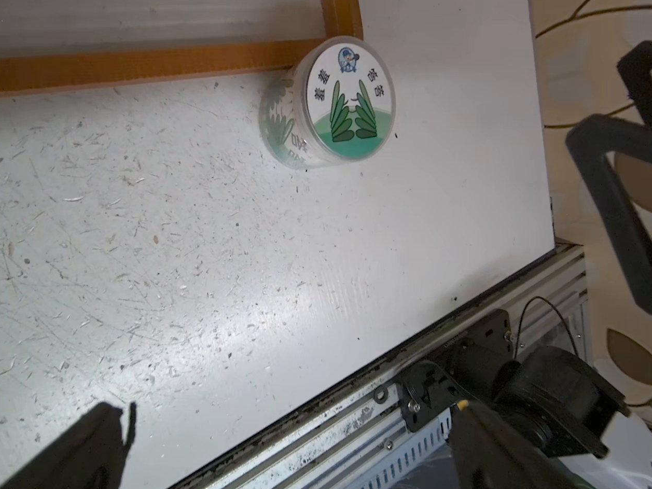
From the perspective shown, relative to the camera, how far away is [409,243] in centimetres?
41.0

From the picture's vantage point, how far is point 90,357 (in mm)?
252

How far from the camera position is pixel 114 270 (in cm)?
25.4

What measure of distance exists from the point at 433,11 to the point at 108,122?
0.360m

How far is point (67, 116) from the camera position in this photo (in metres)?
0.227

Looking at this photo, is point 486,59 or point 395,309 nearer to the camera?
point 395,309

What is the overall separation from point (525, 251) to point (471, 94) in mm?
226

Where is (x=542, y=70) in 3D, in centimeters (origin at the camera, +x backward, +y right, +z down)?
(-57.7, 34.0, -26.1)

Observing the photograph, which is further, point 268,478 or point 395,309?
point 395,309

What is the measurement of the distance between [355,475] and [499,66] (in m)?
0.495

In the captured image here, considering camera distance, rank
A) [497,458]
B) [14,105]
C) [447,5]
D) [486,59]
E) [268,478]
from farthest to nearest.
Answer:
1. [486,59]
2. [447,5]
3. [268,478]
4. [14,105]
5. [497,458]

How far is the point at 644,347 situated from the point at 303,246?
58.8 centimetres

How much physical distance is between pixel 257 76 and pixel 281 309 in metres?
0.202

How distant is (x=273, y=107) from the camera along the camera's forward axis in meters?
0.277

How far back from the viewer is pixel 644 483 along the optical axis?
31.3cm

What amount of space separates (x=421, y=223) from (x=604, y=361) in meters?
0.474

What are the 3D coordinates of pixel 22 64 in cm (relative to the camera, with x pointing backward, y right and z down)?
(-19.3, -19.0, -10.5)

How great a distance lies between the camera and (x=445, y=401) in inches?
17.64

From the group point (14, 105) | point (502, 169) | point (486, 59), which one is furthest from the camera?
point (502, 169)

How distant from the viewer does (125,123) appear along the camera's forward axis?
9.70 inches

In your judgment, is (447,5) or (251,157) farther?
(447,5)

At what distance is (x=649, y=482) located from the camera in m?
0.313

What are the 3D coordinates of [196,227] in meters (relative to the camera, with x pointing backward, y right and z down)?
(-0.283, -0.110, -0.014)
